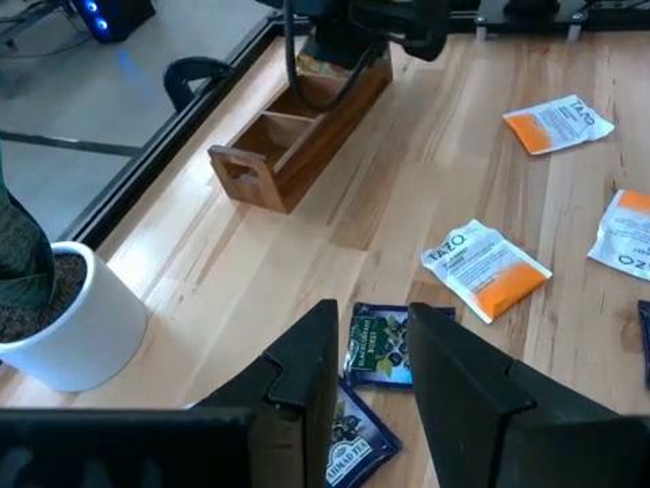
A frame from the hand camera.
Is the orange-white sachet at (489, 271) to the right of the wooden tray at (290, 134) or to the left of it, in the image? Right.
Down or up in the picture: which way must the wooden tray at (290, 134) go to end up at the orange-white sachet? Down.
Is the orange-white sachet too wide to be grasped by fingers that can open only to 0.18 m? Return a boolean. False
